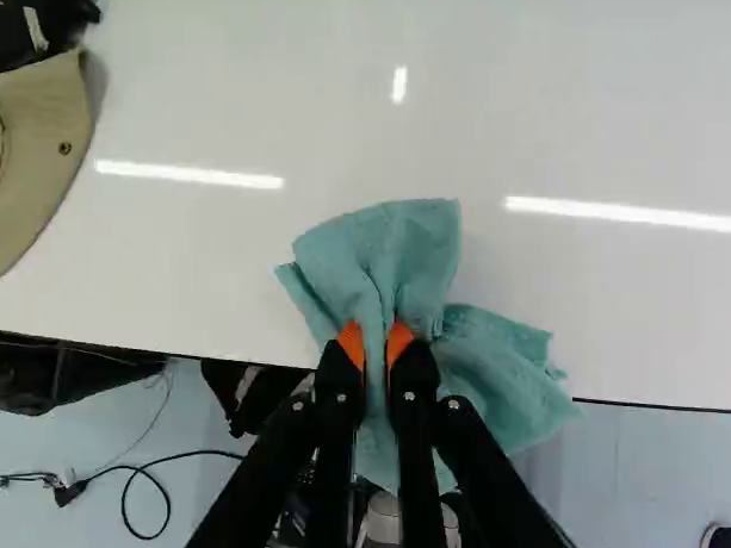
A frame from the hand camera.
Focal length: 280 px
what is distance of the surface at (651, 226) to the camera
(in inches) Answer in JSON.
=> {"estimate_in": 7.9}
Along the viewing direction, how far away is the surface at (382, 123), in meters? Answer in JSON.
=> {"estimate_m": 0.235}
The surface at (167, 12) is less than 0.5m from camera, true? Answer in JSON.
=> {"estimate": true}
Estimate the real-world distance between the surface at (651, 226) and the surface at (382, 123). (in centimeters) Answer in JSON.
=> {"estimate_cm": 21.8}
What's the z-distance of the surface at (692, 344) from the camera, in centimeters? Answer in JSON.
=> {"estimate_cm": 18.4}
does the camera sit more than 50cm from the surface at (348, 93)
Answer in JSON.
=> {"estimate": false}
